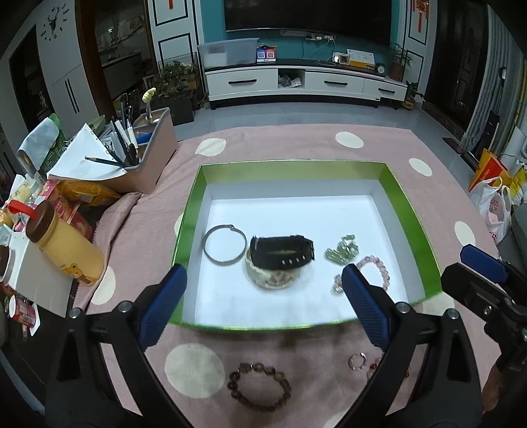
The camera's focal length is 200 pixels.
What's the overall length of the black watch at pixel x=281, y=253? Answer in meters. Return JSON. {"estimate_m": 0.068}
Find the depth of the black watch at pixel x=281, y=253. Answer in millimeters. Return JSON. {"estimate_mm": 195}
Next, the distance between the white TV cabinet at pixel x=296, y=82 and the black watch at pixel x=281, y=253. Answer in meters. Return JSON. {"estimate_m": 1.820}
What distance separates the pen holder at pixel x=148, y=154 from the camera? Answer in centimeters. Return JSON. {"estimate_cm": 31.6}
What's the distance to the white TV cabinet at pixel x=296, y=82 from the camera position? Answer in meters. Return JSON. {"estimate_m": 1.553}
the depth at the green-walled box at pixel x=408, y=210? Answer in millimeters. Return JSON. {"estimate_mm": 212}
